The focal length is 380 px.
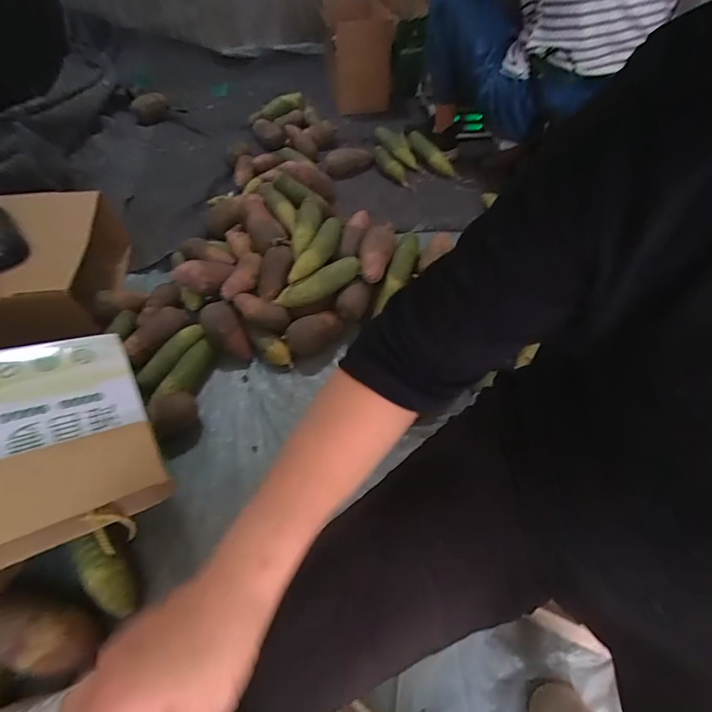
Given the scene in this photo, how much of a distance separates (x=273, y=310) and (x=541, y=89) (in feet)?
2.74

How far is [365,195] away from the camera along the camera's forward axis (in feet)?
4.21

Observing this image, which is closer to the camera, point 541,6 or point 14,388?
point 14,388

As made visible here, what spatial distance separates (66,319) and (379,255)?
2.169 ft

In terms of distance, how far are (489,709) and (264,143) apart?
166.0 cm

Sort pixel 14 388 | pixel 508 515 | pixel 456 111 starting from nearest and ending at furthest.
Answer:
1. pixel 508 515
2. pixel 14 388
3. pixel 456 111

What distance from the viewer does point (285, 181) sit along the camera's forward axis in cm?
106.5

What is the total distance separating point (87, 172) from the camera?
130.9 cm

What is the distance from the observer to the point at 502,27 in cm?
96.2

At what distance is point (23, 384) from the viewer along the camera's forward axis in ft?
1.70

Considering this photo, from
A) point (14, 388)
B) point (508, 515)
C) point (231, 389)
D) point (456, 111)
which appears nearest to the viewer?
point (508, 515)

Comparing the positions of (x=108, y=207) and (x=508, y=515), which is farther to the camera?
(x=108, y=207)

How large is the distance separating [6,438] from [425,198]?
1.12 m

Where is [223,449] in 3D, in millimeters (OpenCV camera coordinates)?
(-263, 186, 752)

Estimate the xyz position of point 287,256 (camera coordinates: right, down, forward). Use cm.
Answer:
(-15.2, -22.2, 84.2)

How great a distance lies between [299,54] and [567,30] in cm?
155.2

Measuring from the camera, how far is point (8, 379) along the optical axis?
1.682 ft

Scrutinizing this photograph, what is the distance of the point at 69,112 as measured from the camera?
131.5cm

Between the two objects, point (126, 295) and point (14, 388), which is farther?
point (126, 295)

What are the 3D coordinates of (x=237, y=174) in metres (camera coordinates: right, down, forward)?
(-0.385, -0.590, 1.232)

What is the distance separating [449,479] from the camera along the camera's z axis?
357mm

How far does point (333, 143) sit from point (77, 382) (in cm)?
129.2

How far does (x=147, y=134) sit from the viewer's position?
4.985 feet
